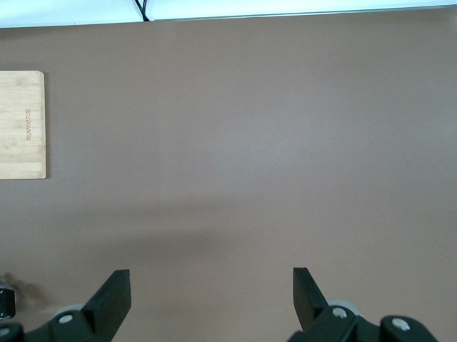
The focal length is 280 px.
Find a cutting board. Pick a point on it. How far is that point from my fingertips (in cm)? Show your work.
Where the fingertips would meet: at (212, 272), depth ≈ 16.4 cm
Cutting board: at (23, 135), depth ≈ 60.5 cm
Forward = object depth - fingertip depth = 60.5 - 16.4 = 44.1 cm
Right of the fingertips ≈ -44.7 cm
Down from the fingertips ≈ -14.2 cm
Distance = √(forward² + right² + down²) = √(44.1² + (-44.7)² + (-14.2)²) = 64.4 cm
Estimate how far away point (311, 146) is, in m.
0.619
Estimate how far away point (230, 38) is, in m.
0.617
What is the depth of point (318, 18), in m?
0.616
